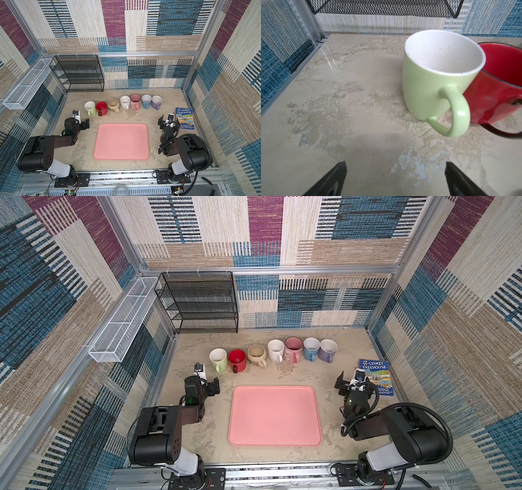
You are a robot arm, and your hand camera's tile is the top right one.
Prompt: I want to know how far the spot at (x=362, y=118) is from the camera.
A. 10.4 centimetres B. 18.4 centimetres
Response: B

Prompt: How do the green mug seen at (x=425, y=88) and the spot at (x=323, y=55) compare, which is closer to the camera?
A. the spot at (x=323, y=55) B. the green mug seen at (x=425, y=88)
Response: B

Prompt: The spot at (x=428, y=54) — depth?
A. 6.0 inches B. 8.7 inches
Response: A

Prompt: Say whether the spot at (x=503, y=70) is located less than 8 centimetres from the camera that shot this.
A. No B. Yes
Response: A

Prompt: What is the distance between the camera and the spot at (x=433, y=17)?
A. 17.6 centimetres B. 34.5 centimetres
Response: B

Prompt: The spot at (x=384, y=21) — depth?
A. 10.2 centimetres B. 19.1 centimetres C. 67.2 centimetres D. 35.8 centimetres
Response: D

